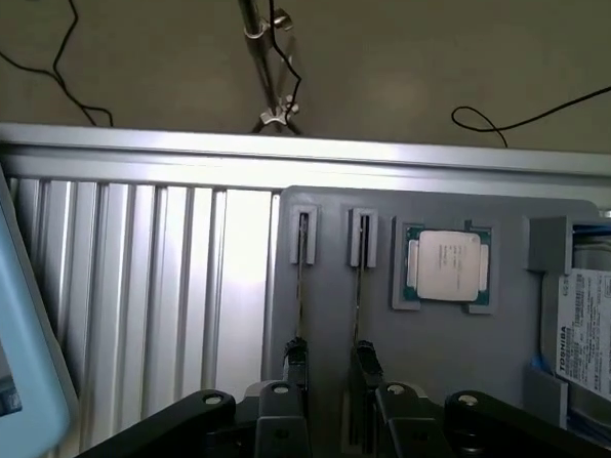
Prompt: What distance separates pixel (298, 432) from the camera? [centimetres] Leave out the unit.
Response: 8.4

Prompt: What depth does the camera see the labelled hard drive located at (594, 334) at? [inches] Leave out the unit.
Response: 8.1

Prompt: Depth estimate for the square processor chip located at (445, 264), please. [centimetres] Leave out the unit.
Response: 24.6

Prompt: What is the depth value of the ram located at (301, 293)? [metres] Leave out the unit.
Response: 0.258

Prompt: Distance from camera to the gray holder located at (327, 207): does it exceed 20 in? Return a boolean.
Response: False

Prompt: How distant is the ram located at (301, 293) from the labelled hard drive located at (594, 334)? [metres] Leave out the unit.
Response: 0.158

